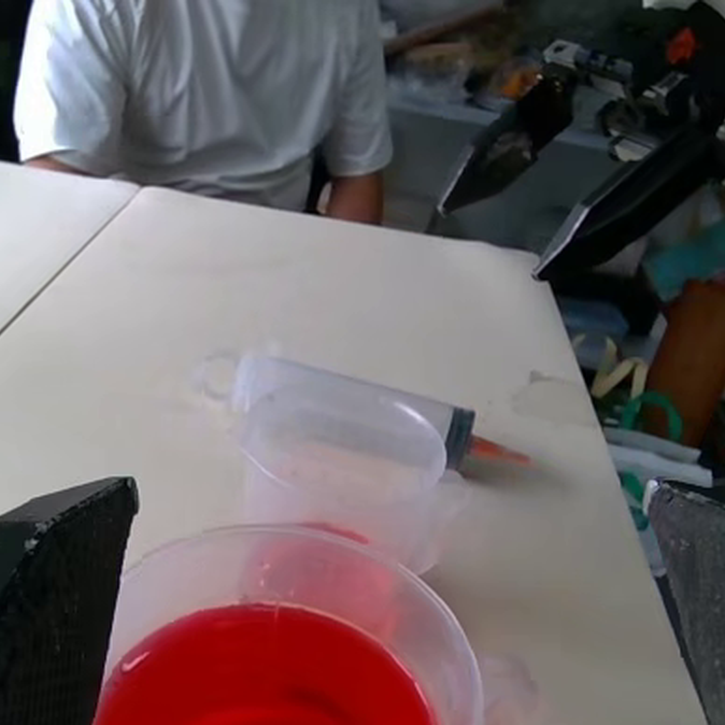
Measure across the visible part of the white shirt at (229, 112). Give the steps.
Actual size ≈ 50.8 cm
Edge pixels: (14, 112), (387, 112)
Apparent size = 387 - 14 = 373 px
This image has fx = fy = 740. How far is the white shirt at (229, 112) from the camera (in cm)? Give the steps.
Depth = focal length * actual size / apparent size = 740 * 50.8 / 373 = 100.8 cm
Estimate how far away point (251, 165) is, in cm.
99.5
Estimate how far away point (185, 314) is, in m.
0.500
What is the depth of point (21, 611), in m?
0.067
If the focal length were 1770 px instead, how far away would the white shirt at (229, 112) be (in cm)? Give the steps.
Depth = focal length * actual size / apparent size = 1770 * 50.8 / 373 = 241.1 cm
